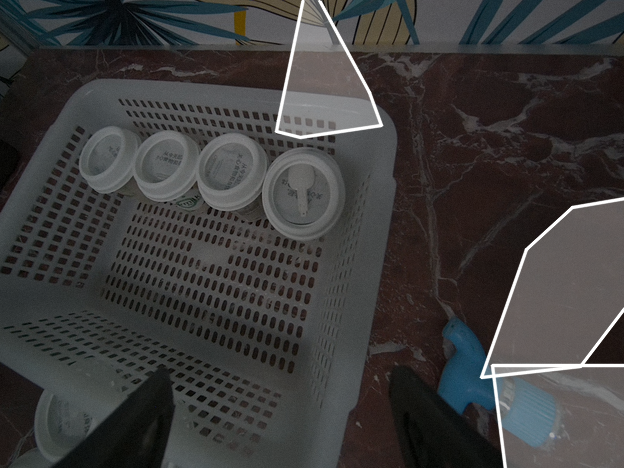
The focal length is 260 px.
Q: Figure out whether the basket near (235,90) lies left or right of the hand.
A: left
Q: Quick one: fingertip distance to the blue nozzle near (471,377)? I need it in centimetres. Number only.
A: 20.0
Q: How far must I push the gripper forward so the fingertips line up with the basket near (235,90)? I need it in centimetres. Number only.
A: 20.8
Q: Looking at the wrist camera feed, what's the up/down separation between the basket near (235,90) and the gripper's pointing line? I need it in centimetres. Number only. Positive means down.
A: -8.7
